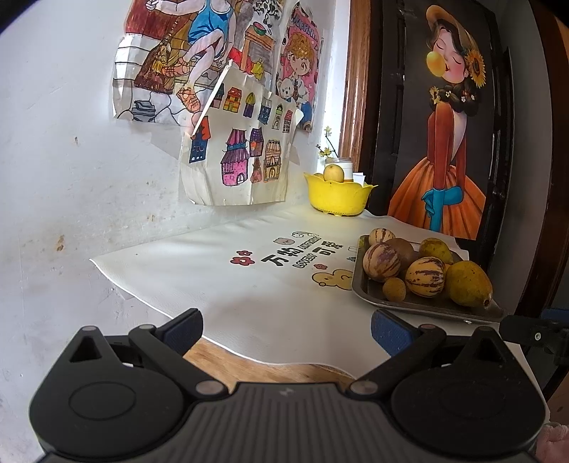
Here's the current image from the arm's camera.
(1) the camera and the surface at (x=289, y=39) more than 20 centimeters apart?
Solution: Yes.
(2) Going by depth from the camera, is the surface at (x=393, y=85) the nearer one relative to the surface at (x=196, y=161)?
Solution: No.
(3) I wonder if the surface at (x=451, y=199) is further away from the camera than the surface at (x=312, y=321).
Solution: Yes.
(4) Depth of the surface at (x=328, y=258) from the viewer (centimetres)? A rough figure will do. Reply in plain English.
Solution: Around 39 centimeters.
